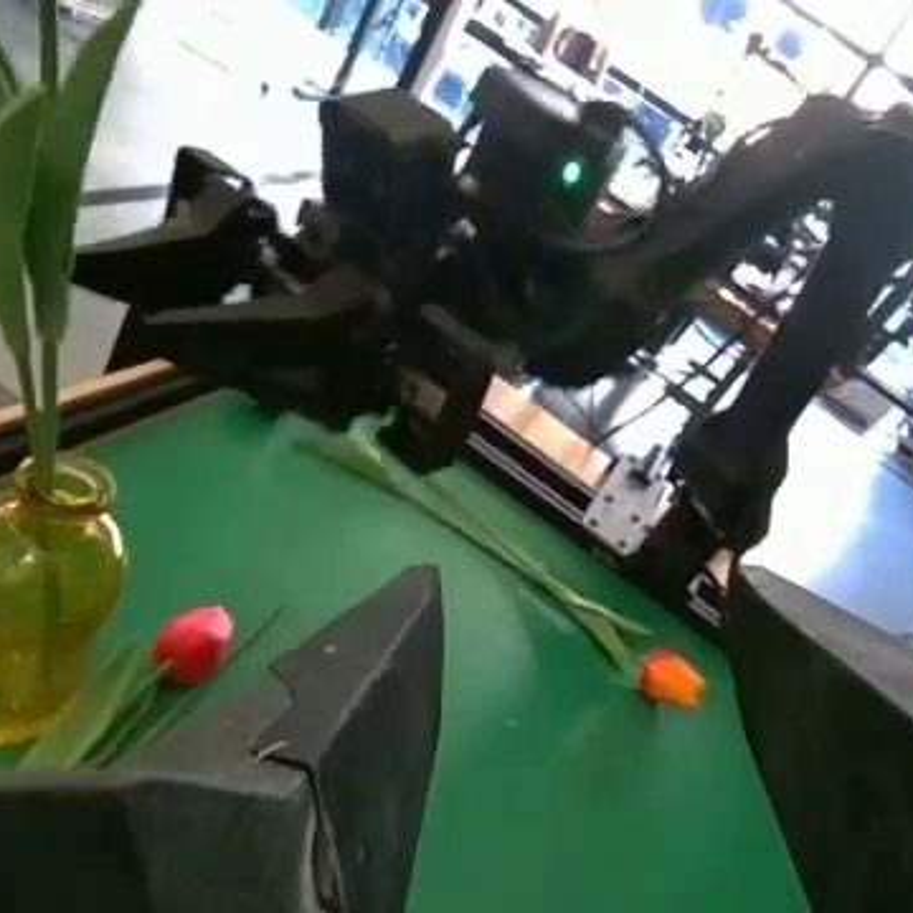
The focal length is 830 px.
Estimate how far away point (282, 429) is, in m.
0.612
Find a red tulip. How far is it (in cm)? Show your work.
Pixel: (194, 637)
Opposite edges: (173, 621), (220, 667)
Apparent size = √((220 − 173)² + (667 − 621)²) = 66 px
Actual size ≈ 3.3 cm
Depth = focal length × actual size ÷ apparent size = 830 × 3.3 ÷ 66 = 41.5 cm
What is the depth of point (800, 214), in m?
0.438
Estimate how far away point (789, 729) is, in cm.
8.6
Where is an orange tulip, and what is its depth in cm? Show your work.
Pixel: (673, 683)
Opposite edges: (642, 670), (706, 686)
Apparent size = √((706 − 642)² + (686 − 670)²) = 66 px
Actual size ≈ 4.7 cm
Depth = focal length × actual size ÷ apparent size = 830 × 4.7 ÷ 66 = 59.1 cm
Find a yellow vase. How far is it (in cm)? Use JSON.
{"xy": [36, 559], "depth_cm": 30.2}
